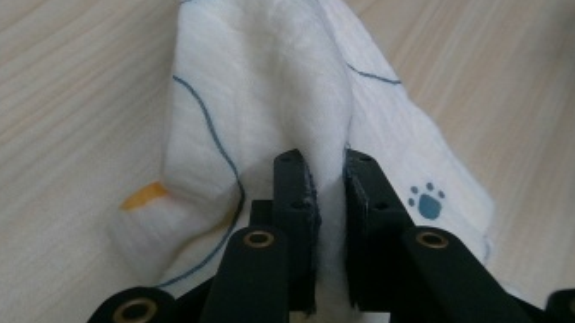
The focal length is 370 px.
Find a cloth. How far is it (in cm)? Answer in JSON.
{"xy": [284, 84], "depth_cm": 10.1}
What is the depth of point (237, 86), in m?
0.111
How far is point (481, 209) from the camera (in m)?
0.142
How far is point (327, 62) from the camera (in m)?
0.100
